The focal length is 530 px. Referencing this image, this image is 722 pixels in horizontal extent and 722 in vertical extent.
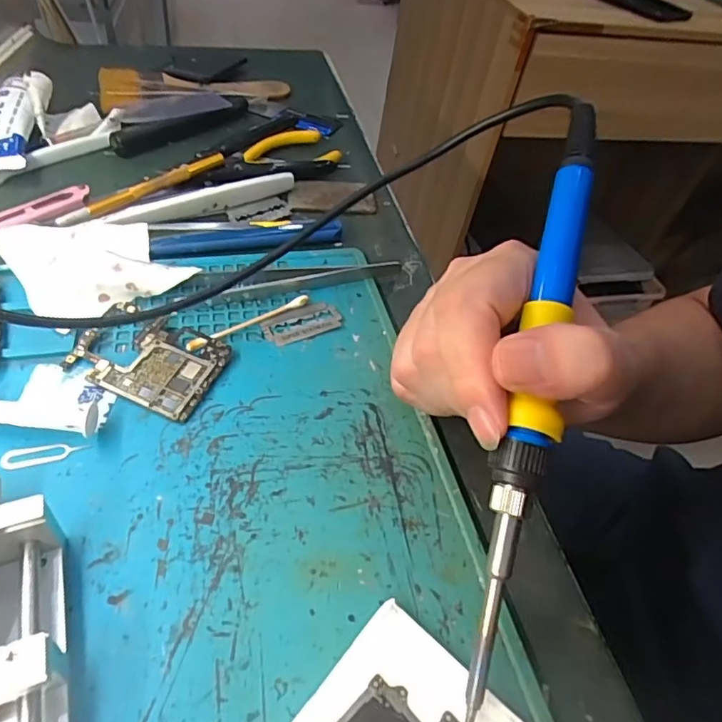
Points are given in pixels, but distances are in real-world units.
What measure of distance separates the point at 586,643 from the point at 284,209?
0.910 ft

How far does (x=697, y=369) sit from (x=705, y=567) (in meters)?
0.107

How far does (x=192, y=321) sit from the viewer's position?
0.268m

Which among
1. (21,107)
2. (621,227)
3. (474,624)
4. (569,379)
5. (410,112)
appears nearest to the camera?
(569,379)

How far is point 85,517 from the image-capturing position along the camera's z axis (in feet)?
0.644

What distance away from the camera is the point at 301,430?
0.235 metres

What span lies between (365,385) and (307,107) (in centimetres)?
31.2

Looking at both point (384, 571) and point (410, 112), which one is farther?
point (410, 112)

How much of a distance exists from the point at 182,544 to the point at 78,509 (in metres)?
0.043

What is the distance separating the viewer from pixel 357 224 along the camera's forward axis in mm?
340

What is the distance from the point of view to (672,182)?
1.215 metres

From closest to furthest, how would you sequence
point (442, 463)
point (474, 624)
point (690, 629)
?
point (474, 624) → point (442, 463) → point (690, 629)

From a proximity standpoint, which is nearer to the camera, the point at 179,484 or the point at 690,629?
the point at 179,484

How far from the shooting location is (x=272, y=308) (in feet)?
0.934

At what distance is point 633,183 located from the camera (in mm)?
1189

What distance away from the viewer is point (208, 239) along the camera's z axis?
305 millimetres

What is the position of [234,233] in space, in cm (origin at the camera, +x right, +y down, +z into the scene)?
(-7.8, -7.9, 31.4)

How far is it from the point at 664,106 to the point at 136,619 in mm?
920

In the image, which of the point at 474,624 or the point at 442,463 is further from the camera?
the point at 442,463

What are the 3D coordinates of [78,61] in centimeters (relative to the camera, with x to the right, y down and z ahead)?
(-27.3, -28.9, 46.8)

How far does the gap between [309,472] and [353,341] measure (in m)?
0.078

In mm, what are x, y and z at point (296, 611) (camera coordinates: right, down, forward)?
(-23, 85, 189)

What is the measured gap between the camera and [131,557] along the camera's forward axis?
19.1 cm
